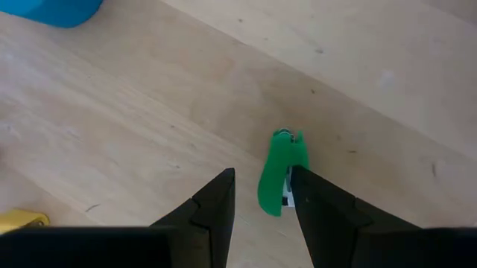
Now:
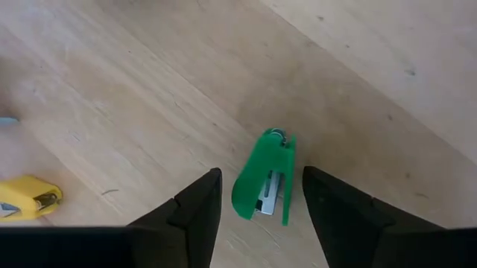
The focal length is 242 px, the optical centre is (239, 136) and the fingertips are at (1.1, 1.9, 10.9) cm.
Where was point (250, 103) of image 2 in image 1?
[199, 103]
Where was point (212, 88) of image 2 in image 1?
[165, 96]
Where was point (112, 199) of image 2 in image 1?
[96, 213]
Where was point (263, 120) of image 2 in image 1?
[212, 115]
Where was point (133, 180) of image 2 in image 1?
[111, 192]
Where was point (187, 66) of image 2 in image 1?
[140, 80]
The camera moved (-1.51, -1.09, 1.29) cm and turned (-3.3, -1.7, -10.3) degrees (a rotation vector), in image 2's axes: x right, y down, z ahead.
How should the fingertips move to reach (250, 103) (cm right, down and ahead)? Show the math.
Same point in image 1: (199, 103)
Lens distortion: small
With the camera's turn undone = (199, 103) rotated by (3.3, 1.7, 10.3) degrees = (214, 83)
Shift in x = 214 - 250 = -36 px
Pixels from centre = 214 - 239 = -25 px
Depth = (focal length * move right - pixels from centre * move ahead) / shift = (242 * (-1.51) - (-25) * 1.29) / (-36) = (-365.42 - (-32.25)) / (-36) = -333.17 / (-36) = 9.3 cm
Right of the camera = (x - centre x) * depth / focal length = (250 - 239) * 9.3 / 242 = 0.4 cm
Down from the camera = (y - centre y) * depth / focal length = (103 - 136) * 9.3 / 242 = -1.3 cm
Offset = (right, down, depth) - fingertips = (0.4, -1.3, 9.3) - (1.1, 1.9, 10.9) = (-0.7, -3.2, -1.6) cm
Between the fingers? no
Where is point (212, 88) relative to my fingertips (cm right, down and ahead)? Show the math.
Same point in image 1: (165, 96)
Lens distortion: small
With the camera's turn undone = (165, 96) rotated by (3.3, 1.7, 10.3) degrees = (181, 70)
Shift in x = 181 - 212 = -31 px
Pixels from centre = 181 - 239 = -58 px
Depth = (focal length * move right - pixels from centre * move ahead) / shift = (242 * (-1.51) - (-58) * 1.29) / (-31) = (-365.42 - (-74.82)) / (-31) = -290.6 / (-31) = 9.4 cm
Right of the camera = (x - centre x) * depth / focal length = (212 - 239) * 9.4 / 242 = -1.0 cm
Down from the camera = (y - centre y) * depth / focal length = (88 - 136) * 9.4 / 242 = -1.9 cm
Offset = (right, down, depth) - fingertips = (-1.0, -1.9, 9.4) - (1.1, 1.9, 10.9) = (-2.1, -3.8, -1.5) cm
Between the fingers? no
